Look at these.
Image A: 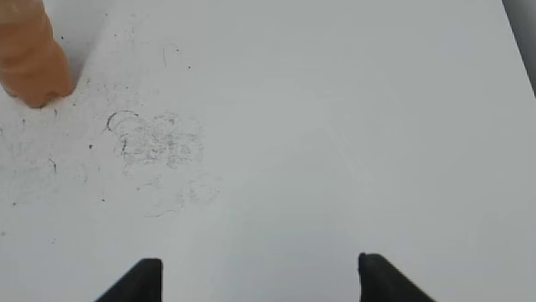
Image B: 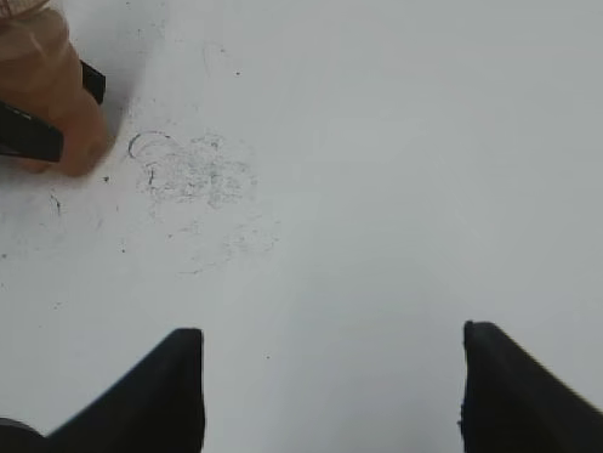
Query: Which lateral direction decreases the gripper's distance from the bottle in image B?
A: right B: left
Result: B
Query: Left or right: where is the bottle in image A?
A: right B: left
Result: B
